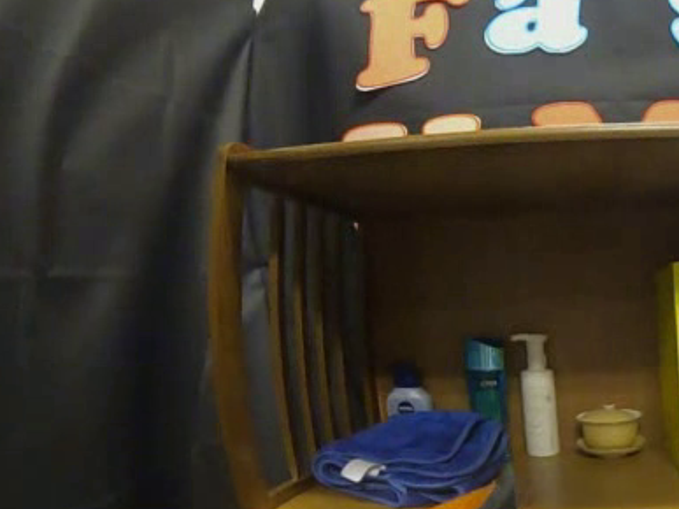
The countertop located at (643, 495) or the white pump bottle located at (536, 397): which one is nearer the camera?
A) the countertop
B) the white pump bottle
A
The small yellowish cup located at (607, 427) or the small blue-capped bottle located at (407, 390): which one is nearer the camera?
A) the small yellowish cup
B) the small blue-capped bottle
A
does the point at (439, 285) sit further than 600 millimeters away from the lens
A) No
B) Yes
B
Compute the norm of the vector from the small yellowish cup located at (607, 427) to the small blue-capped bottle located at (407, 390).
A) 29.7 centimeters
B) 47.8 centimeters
A
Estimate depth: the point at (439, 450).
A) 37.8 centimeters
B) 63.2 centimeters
B
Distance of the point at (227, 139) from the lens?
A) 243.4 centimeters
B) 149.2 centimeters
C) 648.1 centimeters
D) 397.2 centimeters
B
